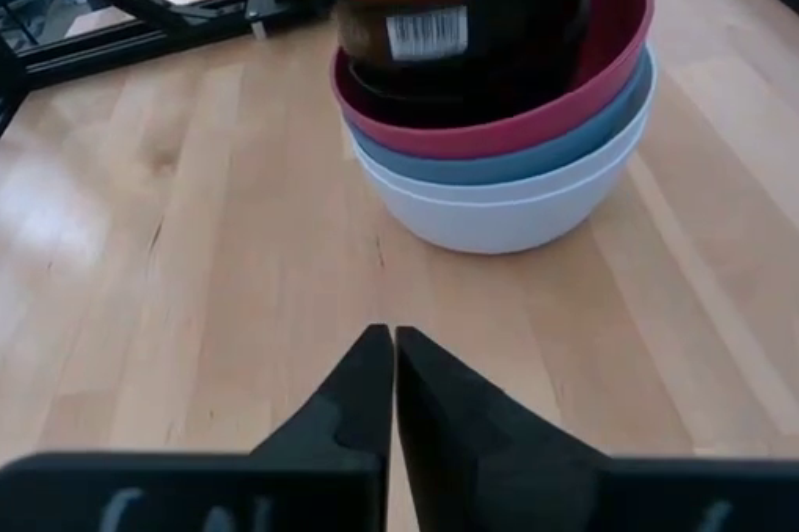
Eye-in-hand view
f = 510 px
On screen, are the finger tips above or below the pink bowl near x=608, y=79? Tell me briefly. In the picture, the finger tips are below the pink bowl near x=608, y=79.
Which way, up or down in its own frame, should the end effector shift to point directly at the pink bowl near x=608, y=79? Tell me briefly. You'd move up.
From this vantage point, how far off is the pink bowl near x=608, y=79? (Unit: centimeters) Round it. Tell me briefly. About 21 cm.
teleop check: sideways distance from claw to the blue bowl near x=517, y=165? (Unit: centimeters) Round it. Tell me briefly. That's 7 cm to the right.
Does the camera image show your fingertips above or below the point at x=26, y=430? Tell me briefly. The fingertips appear above the point at x=26, y=430 in the camera image.
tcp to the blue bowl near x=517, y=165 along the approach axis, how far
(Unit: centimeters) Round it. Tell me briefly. Around 13 cm forward.
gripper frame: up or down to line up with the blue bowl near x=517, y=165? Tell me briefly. The gripper should go up.
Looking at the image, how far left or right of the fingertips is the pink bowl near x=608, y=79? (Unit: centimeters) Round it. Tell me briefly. About 10 cm to the right, I think.
